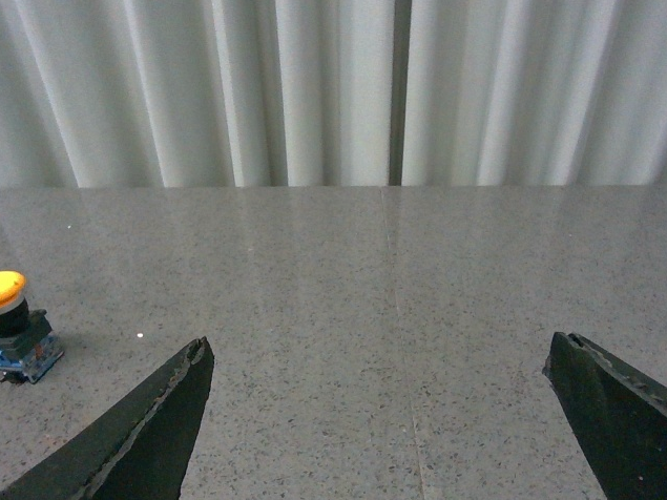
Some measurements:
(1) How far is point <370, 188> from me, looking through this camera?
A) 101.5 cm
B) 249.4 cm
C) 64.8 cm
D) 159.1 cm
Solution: C)
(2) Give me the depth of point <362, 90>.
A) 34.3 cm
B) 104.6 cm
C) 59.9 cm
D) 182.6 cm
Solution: C)
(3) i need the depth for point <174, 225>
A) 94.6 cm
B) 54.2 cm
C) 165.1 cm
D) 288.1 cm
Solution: B)
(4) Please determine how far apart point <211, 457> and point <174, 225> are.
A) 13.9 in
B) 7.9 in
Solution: A)
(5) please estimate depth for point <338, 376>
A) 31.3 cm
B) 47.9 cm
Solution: A)
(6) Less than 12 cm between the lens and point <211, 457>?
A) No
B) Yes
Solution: A)
